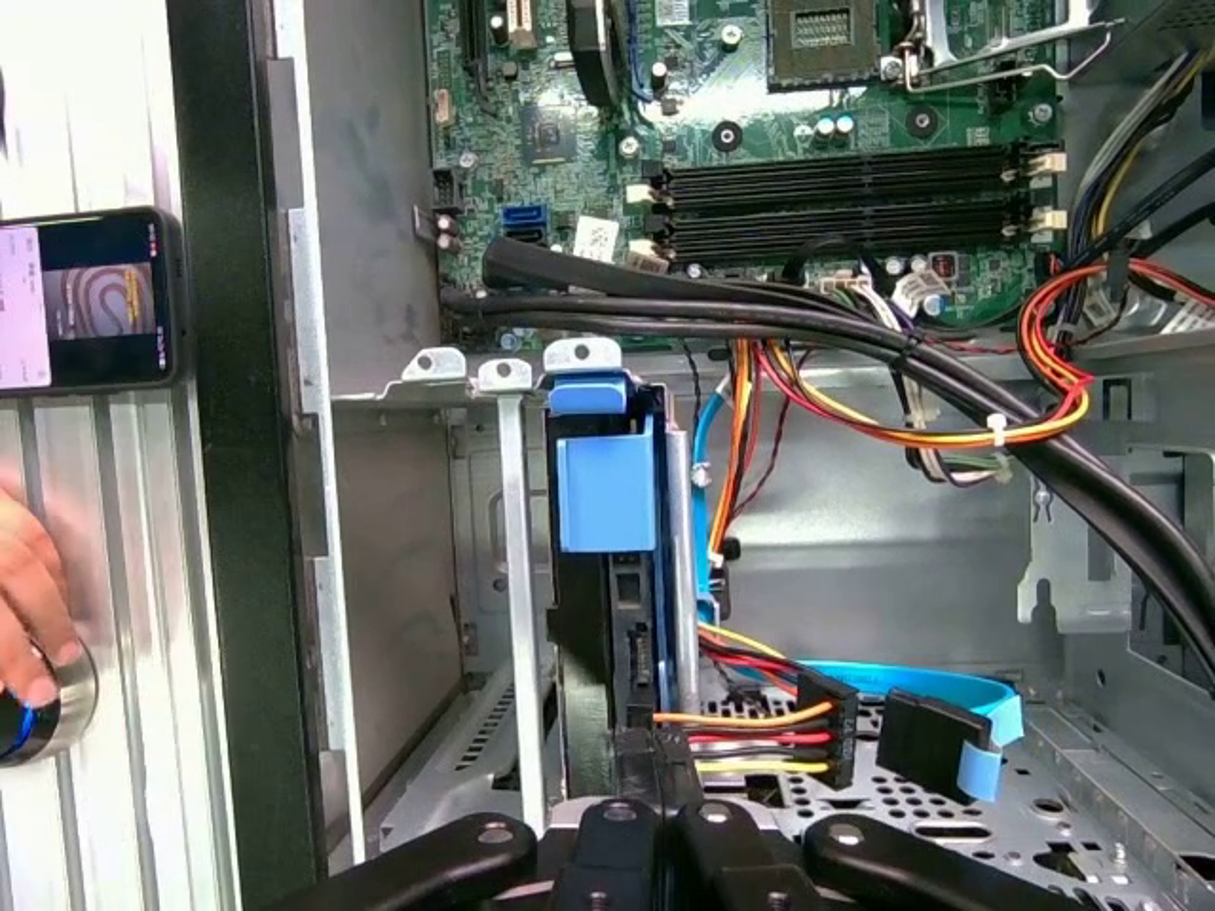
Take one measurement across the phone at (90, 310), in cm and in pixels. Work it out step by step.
True size ≈ 7.9 cm
Opposite edges: (84, 212), (96, 390)
Size in pixels = √((96 − 84)² + (390 − 212)²) = 178 px
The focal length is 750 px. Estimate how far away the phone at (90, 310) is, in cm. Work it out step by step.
Distance from the camera = focal length × true size ÷ size in pixels = 750 × 7.9 ÷ 178 = 33.3 cm
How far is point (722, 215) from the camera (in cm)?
29.8
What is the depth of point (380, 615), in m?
0.241
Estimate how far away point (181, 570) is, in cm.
35.3
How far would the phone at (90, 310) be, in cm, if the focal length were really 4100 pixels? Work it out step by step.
Distance from the camera = focal length × true size ÷ size in pixels = 4100 × 7.9 ÷ 178 = 182.0 cm
